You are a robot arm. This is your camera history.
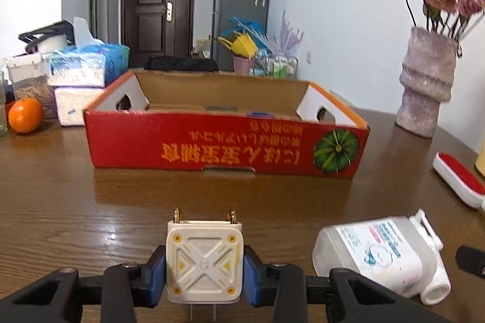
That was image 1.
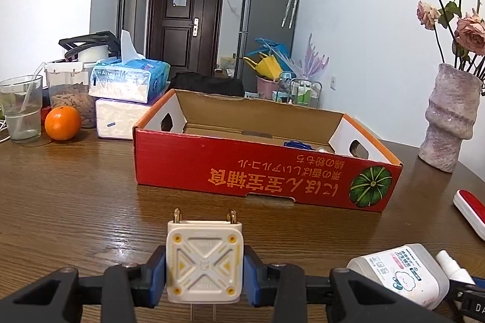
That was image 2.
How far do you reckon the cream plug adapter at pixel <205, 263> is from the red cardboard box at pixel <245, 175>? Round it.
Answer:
about 21 cm
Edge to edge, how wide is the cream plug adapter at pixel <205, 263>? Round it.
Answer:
about 3 cm
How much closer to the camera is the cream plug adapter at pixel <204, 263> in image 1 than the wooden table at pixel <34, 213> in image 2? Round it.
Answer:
15 cm
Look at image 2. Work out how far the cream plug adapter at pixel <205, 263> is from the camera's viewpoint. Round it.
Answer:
about 12 cm
